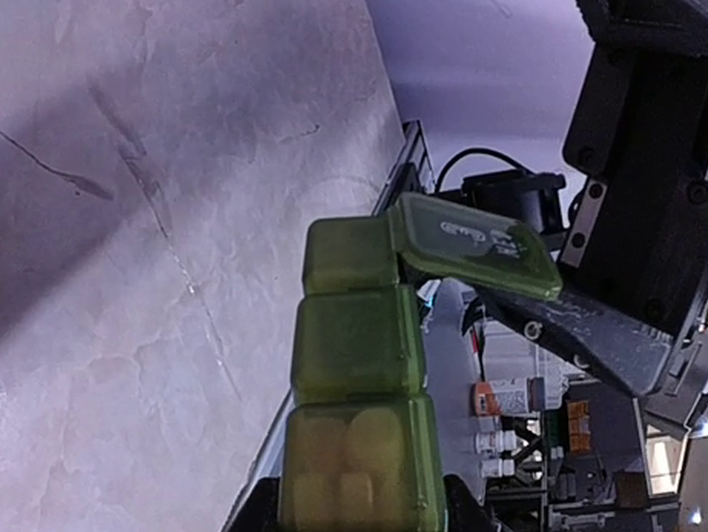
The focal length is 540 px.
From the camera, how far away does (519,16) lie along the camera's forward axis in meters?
0.579

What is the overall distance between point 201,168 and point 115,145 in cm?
5.6

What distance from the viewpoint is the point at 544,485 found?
3.446 meters

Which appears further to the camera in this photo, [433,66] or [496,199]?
[433,66]

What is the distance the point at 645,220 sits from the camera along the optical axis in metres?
0.166

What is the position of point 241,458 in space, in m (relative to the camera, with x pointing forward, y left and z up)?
(0.238, 0.052, -0.090)

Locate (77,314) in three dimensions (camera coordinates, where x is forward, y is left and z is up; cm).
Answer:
(16.1, 9.0, -1.7)

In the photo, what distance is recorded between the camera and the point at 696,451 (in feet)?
14.729

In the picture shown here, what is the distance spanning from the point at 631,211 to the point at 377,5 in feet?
1.737

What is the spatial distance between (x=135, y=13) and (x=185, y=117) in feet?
0.171

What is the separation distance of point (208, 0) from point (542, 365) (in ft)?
2.508

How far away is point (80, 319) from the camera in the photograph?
16.2 cm

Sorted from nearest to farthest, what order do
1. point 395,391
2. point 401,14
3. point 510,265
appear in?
point 395,391 → point 510,265 → point 401,14

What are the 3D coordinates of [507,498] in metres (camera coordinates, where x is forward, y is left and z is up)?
(3.392, -1.043, -1.601)

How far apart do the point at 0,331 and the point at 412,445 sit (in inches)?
4.81

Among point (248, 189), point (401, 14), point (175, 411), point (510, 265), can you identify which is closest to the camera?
point (510, 265)

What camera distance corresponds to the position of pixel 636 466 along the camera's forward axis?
11.022 ft

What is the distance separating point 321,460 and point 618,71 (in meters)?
0.165

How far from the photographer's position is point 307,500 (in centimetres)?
7.3

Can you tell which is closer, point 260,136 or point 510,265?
point 510,265

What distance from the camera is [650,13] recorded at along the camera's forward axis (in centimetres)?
13.6

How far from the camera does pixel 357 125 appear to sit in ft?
1.489
